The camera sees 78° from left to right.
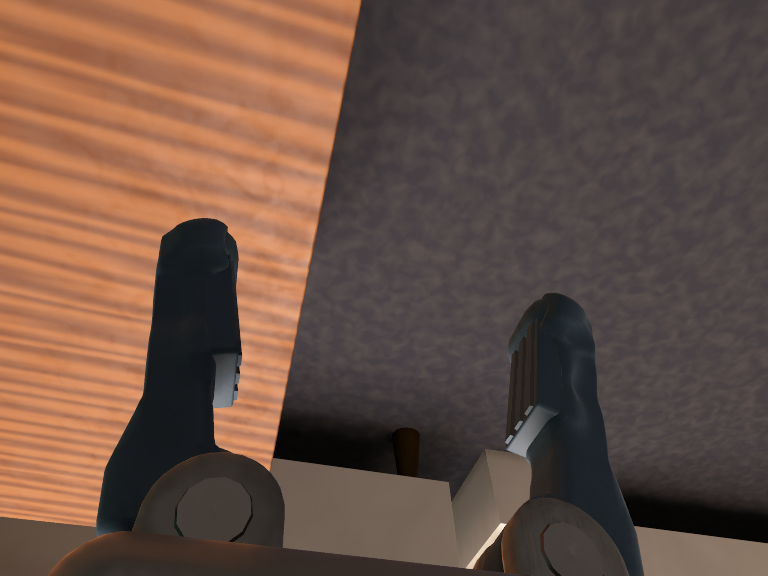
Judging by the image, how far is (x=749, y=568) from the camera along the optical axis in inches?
70.29

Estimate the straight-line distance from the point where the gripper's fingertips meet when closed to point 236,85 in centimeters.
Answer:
28.0

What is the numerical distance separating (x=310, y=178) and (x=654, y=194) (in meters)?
1.15

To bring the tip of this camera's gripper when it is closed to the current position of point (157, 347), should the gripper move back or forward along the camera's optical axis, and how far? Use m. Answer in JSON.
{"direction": "back", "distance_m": 0.042}

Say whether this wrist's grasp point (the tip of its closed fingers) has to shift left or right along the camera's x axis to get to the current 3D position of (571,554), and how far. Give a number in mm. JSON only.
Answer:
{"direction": "right", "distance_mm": 27}

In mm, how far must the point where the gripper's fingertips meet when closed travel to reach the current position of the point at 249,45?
275

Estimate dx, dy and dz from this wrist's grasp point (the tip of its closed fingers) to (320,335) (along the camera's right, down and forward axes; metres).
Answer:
(-0.203, 0.151, 1.387)

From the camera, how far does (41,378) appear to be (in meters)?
0.51

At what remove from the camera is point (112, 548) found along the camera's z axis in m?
0.04

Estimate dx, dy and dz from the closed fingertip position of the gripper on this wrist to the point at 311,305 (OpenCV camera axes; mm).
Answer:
(-220, 53, 1314)

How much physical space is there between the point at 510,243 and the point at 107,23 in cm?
113.6

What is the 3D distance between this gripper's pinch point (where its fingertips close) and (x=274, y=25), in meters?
0.27

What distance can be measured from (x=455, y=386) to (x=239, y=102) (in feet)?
4.73

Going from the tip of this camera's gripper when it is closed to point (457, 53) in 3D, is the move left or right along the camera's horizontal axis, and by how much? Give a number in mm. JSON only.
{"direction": "right", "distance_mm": 160}

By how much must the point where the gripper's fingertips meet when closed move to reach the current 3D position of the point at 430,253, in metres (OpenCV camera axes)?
(0.131, -0.098, 1.208)

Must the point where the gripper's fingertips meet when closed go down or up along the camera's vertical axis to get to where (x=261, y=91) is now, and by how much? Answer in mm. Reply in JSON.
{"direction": "up", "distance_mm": 142}

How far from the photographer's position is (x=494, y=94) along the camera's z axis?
1.08 meters

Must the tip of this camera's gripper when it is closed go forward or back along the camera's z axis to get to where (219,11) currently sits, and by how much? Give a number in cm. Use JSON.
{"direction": "forward", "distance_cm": 18.8}

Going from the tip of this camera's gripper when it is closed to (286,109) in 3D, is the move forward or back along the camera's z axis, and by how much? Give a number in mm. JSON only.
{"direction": "forward", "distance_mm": 225}

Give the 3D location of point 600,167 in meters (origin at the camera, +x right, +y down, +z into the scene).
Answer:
(0.543, -0.302, 1.186)
